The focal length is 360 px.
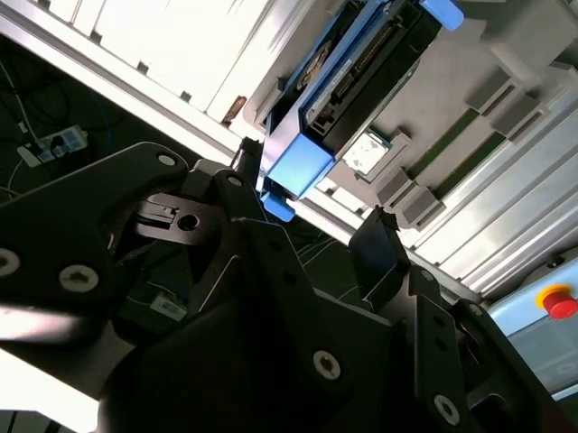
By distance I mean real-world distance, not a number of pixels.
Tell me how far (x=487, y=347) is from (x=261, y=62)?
0.263 metres

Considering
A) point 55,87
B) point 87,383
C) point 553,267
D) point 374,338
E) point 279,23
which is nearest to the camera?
point 87,383

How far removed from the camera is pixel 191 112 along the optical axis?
31.2cm

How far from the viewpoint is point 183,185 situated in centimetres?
10.4

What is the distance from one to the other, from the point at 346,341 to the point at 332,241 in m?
1.354

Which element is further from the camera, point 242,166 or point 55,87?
point 55,87

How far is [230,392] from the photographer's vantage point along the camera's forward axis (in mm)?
60

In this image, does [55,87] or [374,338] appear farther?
[55,87]

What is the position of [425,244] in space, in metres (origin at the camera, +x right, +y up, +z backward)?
(0.151, -0.032, -0.391)

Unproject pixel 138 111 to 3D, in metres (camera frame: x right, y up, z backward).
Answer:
(-0.130, 0.090, -0.310)

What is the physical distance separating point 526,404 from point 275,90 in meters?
0.252

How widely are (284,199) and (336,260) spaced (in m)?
1.332

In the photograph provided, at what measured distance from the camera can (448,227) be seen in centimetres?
37.9

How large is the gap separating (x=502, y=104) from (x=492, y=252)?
18.3 centimetres

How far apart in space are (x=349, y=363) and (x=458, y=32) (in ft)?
0.966

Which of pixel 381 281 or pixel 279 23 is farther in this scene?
pixel 279 23

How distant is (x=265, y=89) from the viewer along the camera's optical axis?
0.980ft

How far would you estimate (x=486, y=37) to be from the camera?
15.8 centimetres

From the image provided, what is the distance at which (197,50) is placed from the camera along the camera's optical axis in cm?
28.6

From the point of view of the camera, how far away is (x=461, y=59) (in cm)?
28.5

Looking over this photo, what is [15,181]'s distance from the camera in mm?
1221

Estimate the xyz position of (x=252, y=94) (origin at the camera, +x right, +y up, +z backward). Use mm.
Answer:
(-30, 102, -302)

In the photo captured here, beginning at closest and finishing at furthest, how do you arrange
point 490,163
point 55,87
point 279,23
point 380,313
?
point 380,313
point 279,23
point 490,163
point 55,87
